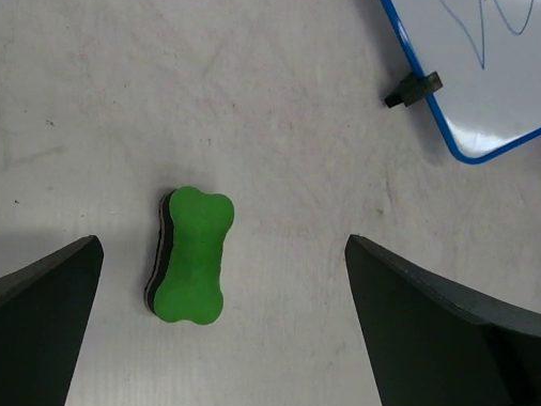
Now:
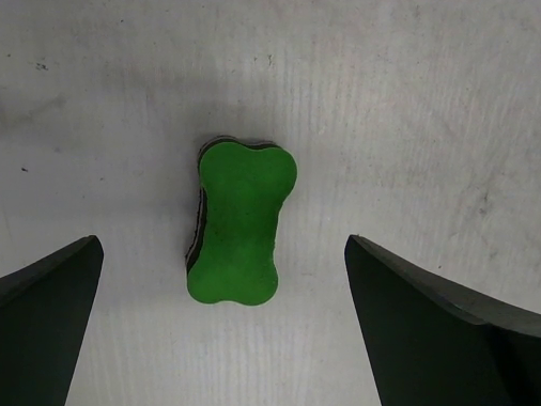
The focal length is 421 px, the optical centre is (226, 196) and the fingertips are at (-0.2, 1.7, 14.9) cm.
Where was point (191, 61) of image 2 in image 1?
[159, 135]
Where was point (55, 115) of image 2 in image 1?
[52, 160]
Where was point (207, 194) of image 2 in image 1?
[174, 224]
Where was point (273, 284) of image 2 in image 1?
[219, 305]
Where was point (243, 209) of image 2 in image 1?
[199, 238]
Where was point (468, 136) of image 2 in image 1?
[328, 206]
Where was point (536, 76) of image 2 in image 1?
[356, 172]
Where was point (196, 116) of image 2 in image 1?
[159, 174]
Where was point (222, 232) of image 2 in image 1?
[184, 256]
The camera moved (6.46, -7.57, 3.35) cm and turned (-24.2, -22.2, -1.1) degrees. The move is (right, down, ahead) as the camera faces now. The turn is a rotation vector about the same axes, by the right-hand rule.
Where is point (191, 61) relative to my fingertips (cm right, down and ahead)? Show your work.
In image 1: (159, 135)
Lens distortion: small
Corrected for the turn = (159, 135) rotated by (24.2, 22.2, 1.1) degrees = (333, -77)
Parallax in x = 333 - 191 = 142 px
Pixels from centre = 333 - 226 = 107 px
Depth = (focal length · move right - pixels from centre · move ahead) / parallax = (421 · 6.46 - 107 · 3.35) / 142 = (2719.66 - 358.45) / 142 = 2361.21 / 142 = 16.6 cm
Right of the camera = (x - centre x) · depth / focal length = (191 - 226) · 16.6 / 421 = -1.4 cm
Down from the camera = (y - centre y) · depth / focal length = (61 - 196) · 16.6 / 421 = -5.3 cm
From the fingertips = (right, down, depth) - fingertips = (-1.4, -5.3, 16.6) - (-0.2, 1.7, 14.9) = (-1.2, -7.0, 1.7) cm
Is that point where the fingertips would close? no
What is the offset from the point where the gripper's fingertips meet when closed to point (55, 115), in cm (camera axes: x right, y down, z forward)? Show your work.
In image 1: (52, 160)
Lens distortion: small
Corrected for the turn = (52, 160) rotated by (24.2, 22.2, 1.1) degrees = (218, -31)
Parallax in x = 218 - 55 = 163 px
Pixels from centre = 218 - 226 = -8 px
Depth = (focal length · move right - pixels from centre · move ahead) / parallax = (421 · 6.46 - (-8) · 3.35) / 163 = (2719.66 - (-26.8)) / 163 = 2746.46 / 163 = 16.8 cm
Right of the camera = (x - centre x) · depth / focal length = (55 - 226) · 16.8 / 421 = -6.8 cm
Down from the camera = (y - centre y) · depth / focal length = (115 - 196) · 16.8 / 421 = -3.2 cm
From the fingertips = (right, down, depth) - fingertips = (-6.8, -3.2, 16.8) - (-0.2, 1.7, 14.9) = (-6.6, -4.9, 1.9) cm
Is that point where the fingertips would close? no
